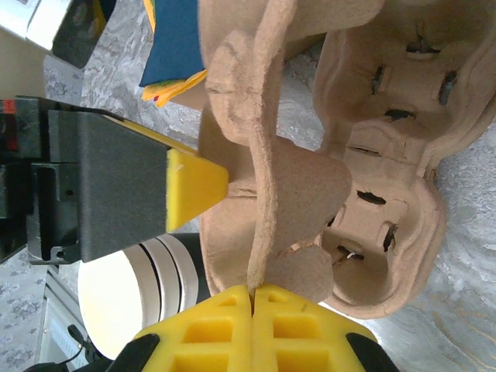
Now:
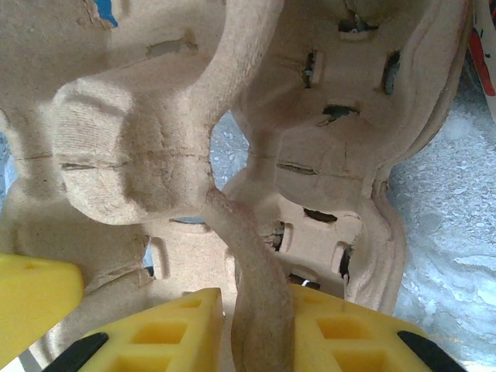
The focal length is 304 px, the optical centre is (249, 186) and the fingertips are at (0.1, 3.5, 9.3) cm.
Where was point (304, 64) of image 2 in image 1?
[374, 75]
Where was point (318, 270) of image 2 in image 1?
[364, 243]
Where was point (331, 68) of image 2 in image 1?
[396, 80]
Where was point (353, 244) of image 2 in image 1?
[398, 223]
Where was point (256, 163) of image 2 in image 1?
[328, 146]
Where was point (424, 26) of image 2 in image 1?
[481, 52]
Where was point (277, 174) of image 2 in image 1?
[346, 155]
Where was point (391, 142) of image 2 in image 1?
[445, 135]
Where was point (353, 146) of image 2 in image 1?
[412, 138]
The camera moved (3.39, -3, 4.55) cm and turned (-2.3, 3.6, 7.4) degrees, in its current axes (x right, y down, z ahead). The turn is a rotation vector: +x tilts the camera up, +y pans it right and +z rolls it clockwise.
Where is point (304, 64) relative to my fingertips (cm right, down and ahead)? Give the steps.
In image 1: (374, 75)
Lens distortion: small
Corrected for the turn = (374, 75) rotated by (2.3, -3.6, -7.4) degrees = (338, 50)
Parallax in x = 338 - 304 = 34 px
Pixels from centre = 338 - 249 = 89 px
Depth = (focal length * move right - pixels from centre * move ahead) / parallax = (304 * 3.39 - 89 * 4.55) / 34 = (1030.56 - 404.95) / 34 = 625.61 / 34 = 18.4 cm
Right of the camera = (x - centre x) * depth / focal length = (304 - 249) * 18.4 / 304 = 3.3 cm
Down from the camera = (y - centre y) * depth / focal length = (64 - 186) * 18.4 / 304 = -7.4 cm
From the fingertips = (right, down, depth) - fingertips = (3.3, -7.4, 18.4) - (0.1, 3.5, 9.3) = (3.2, -10.9, 9.1) cm
Between the fingers? no
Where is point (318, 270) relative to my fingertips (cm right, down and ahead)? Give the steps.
In image 1: (364, 243)
Lens distortion: small
Corrected for the turn = (364, 243) rotated by (2.3, -3.6, -7.4) degrees = (347, 216)
Parallax in y = 216 - 270 = -54 px
Pixels from centre = 216 - 186 = 30 px
Depth = (focal length * move down - pixels from centre * move ahead) / parallax = (304 * (-3) - 30 * 4.55) / (-54) = (-912 - 136.5) / (-54) = -1048.5 / (-54) = 19.4 cm
Right of the camera = (x - centre x) * depth / focal length = (318 - 249) * 19.4 / 304 = 4.4 cm
Down from the camera = (y - centre y) * depth / focal length = (270 - 186) * 19.4 / 304 = 5.4 cm
From the fingertips = (right, down, depth) - fingertips = (4.4, 5.4, 19.4) - (0.1, 3.5, 9.3) = (4.3, 1.9, 10.1) cm
Between the fingers? no
